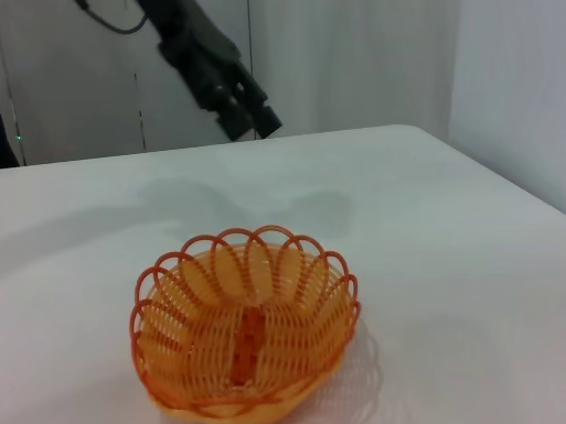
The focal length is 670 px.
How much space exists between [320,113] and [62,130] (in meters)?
0.93

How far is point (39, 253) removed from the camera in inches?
22.57

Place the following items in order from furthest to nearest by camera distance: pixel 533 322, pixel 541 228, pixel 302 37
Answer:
1. pixel 302 37
2. pixel 541 228
3. pixel 533 322

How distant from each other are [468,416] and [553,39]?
41.7cm

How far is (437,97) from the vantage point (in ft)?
3.13

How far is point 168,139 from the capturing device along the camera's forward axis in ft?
6.68

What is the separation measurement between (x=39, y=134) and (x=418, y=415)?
6.083 feet

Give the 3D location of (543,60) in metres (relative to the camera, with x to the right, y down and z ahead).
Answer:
(0.262, -0.154, 0.674)

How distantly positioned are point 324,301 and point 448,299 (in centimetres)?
10.8

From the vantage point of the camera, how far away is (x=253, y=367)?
42.6cm

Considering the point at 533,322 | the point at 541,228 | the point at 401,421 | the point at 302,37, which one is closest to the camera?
the point at 401,421

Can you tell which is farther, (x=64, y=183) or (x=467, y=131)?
(x=467, y=131)

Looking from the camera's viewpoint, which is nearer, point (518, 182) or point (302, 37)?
point (518, 182)

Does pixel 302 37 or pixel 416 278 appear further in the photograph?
pixel 302 37

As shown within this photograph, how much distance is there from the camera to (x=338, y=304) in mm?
453

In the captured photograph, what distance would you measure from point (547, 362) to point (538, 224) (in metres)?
0.21

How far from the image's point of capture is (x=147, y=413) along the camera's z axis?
1.316 feet

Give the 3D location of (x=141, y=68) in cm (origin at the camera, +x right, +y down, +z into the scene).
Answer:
(-40.7, -41.4, 192.5)

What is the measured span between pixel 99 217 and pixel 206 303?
20.5 centimetres

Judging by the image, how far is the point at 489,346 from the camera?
0.46 meters

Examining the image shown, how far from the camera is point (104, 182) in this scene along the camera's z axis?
0.71 meters

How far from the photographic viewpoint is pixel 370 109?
1.20 metres

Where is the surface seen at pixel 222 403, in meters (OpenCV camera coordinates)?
(-0.032, 0.101, 0.355)
